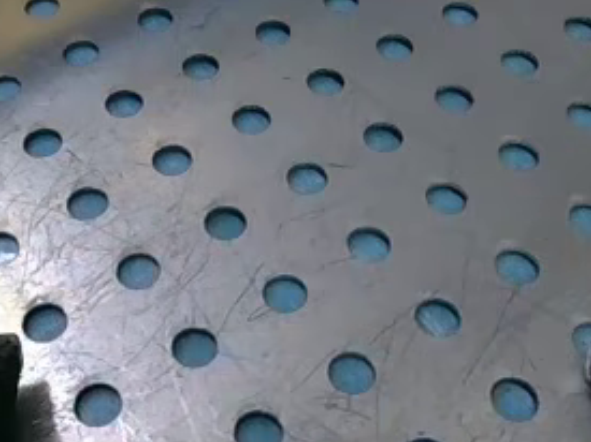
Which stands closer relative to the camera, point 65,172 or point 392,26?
point 65,172

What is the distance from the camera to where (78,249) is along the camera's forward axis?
0.120 metres

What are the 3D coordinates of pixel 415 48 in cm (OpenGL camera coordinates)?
(2.0, 2.9, -14.9)

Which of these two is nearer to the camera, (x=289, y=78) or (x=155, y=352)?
(x=155, y=352)

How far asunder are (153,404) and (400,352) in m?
0.033

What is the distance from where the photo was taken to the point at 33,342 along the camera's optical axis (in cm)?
11.0

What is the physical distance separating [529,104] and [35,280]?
0.272 feet

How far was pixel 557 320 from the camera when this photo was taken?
11.8cm

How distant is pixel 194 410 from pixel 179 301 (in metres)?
0.017

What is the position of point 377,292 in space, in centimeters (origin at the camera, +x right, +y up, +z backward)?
(1.1, -1.0, -11.8)

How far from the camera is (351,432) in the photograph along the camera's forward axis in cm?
10.5

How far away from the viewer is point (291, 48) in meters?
0.147

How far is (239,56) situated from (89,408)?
2.65 inches

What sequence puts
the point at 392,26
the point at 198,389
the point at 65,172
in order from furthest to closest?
1. the point at 392,26
2. the point at 65,172
3. the point at 198,389

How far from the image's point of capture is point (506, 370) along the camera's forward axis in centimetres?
11.2

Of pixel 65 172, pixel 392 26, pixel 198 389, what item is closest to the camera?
pixel 198 389

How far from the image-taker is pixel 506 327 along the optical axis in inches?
4.58

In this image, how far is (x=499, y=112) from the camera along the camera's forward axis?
0.462 feet

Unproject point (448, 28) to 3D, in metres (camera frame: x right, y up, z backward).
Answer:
(0.026, 0.033, -0.152)

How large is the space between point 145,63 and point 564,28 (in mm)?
73

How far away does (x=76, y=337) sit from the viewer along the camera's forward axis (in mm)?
111

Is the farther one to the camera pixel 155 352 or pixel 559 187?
pixel 559 187

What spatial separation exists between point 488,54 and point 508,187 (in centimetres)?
2.9
